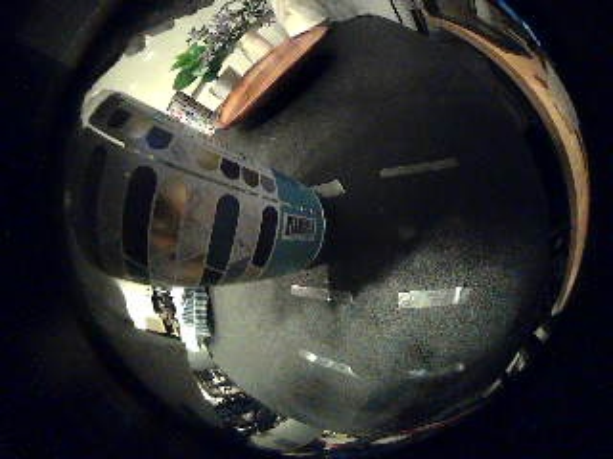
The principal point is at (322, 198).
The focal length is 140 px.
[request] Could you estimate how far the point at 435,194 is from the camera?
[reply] roughly 7.2 centimeters
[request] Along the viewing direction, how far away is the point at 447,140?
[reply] roughly 7.4 centimeters
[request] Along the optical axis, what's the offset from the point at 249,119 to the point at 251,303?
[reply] roughly -10.8 centimeters
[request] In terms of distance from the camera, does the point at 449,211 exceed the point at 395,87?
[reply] no
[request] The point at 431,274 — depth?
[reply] roughly 6.1 centimeters
